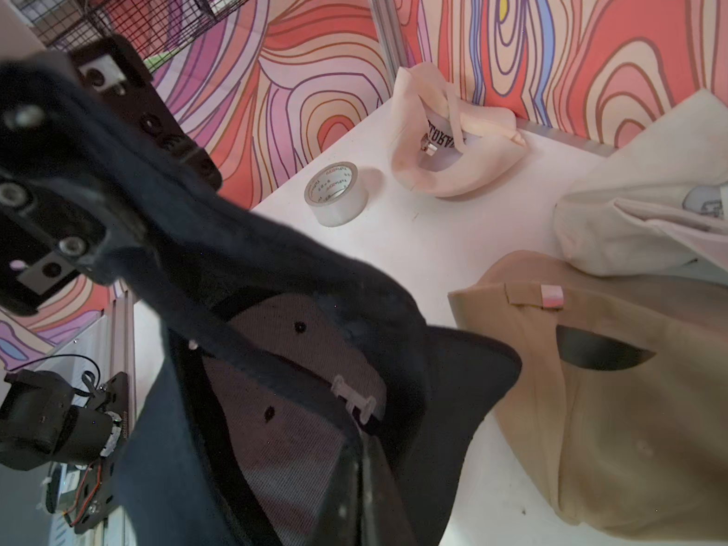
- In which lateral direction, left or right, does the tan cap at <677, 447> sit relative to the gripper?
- Right.
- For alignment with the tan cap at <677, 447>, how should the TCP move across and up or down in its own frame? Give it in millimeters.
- 197 mm to the right, 90 mm down.
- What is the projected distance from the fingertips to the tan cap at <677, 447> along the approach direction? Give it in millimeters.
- 71 mm.
